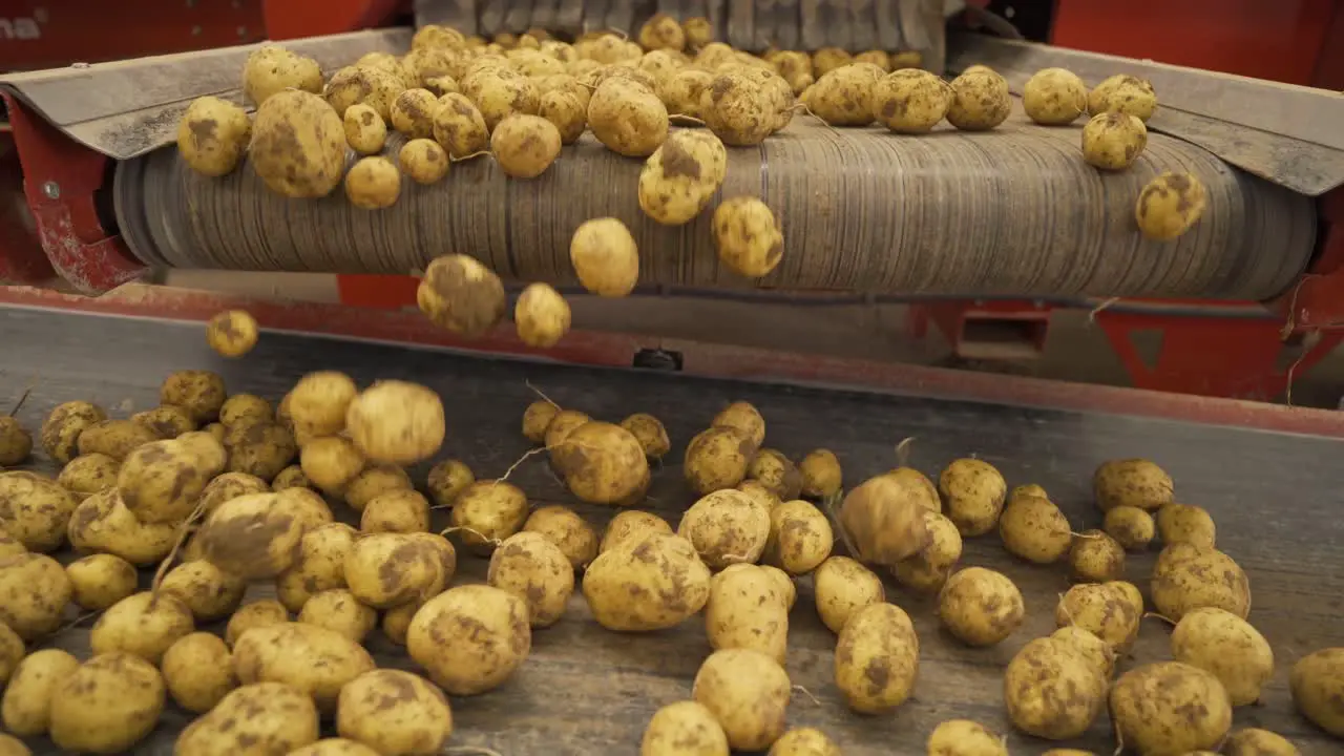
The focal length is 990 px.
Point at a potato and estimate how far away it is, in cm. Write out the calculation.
Location: (253, 722)
Edge pixels: (177, 738), (316, 709)
Span in pixels = √((316 - 177)² + (738 - 709)²) = 142 px
Real span ≈ 7.7 cm
Depth = focal length × real span / span in pixels = 990 × 7.7 / 142 = 53.7 cm
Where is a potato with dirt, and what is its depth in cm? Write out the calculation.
Location: (300, 659)
Edge pixels: (234, 650), (371, 669)
Span in pixels = √((371 - 234)² + (669 - 650)²) = 138 px
Real span ≈ 8.1 cm
Depth = focal length × real span / span in pixels = 990 × 8.1 / 138 = 58.1 cm
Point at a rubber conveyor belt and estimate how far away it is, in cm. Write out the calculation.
Location: (817, 207)
Edge pixels: (116, 207), (1309, 224)
Span in pixels = √((1309 - 116)² + (224 - 207)²) = 1193 px
Real span ≈ 85.9 cm
Depth = focal length × real span / span in pixels = 990 × 85.9 / 1193 = 71.3 cm
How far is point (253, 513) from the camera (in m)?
0.624
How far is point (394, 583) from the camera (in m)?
0.625
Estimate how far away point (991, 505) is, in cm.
76.0
